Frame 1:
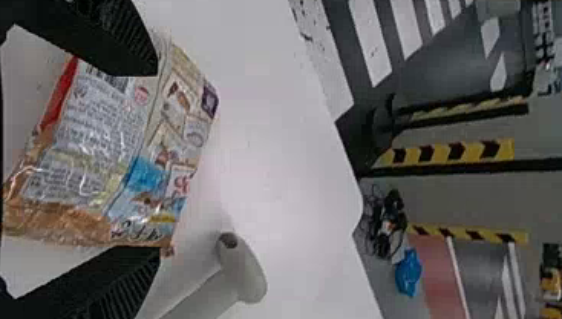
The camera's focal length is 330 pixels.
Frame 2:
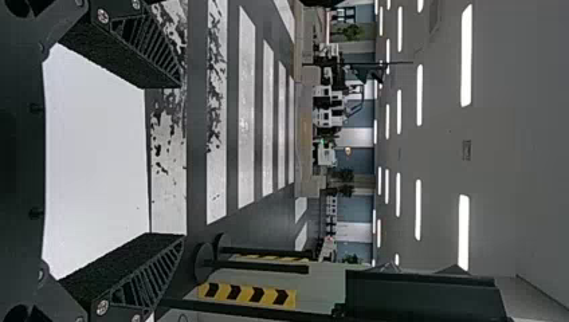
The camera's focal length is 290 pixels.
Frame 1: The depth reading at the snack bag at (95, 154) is 9.8 in.
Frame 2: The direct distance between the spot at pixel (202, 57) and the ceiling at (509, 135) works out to 114.1 in.
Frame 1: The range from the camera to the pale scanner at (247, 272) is 13.4 in.
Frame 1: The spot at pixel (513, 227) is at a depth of 82.4 in.
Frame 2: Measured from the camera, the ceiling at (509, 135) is 108.4 in away.
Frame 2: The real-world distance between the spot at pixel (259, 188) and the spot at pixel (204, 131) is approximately 66.4 in.
